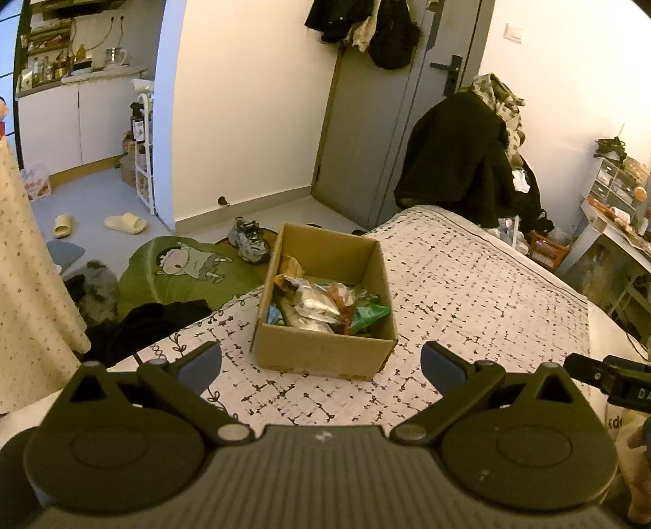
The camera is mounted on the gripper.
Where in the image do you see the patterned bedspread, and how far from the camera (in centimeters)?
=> (468, 293), 53.9 centimetres
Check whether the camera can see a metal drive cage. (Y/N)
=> N.
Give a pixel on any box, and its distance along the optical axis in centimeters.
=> (326, 350), 31.5 centimetres
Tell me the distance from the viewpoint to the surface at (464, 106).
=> 71.3 centimetres.
